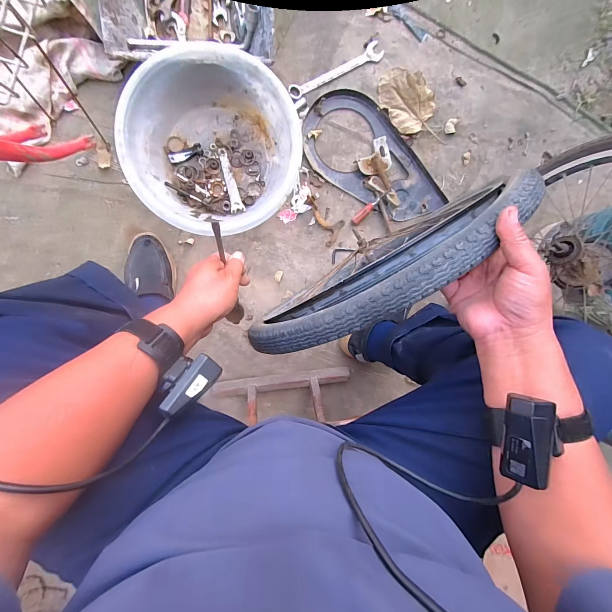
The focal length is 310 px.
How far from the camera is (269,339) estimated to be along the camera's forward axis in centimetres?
39.6

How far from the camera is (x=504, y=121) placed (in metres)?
0.776

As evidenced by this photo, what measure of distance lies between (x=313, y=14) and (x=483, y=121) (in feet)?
1.534

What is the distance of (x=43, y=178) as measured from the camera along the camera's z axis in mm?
638

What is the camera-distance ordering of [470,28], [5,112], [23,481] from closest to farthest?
[23,481], [5,112], [470,28]

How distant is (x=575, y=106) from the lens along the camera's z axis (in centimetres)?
78.8

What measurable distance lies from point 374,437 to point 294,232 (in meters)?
0.487

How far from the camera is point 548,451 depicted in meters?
0.248

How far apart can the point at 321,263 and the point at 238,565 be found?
63.6cm

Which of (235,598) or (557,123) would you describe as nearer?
(235,598)

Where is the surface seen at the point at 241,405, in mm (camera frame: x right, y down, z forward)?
(-151, 235, 739)

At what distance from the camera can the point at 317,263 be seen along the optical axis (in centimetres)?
75.0

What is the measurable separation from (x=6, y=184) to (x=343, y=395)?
85.3 centimetres

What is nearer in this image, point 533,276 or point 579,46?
point 533,276

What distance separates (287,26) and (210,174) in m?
0.368

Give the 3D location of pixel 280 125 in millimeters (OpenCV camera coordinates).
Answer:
(-52, -367, 638)

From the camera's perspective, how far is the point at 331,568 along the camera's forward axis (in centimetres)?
16.4

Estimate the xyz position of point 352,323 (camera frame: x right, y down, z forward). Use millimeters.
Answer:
(48, 18, 321)

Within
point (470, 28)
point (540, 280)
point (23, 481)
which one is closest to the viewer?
point (23, 481)

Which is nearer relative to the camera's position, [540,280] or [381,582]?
[381,582]

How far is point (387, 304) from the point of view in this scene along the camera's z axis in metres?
0.306

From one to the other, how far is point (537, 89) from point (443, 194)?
0.359 m

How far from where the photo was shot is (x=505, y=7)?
2.461 ft
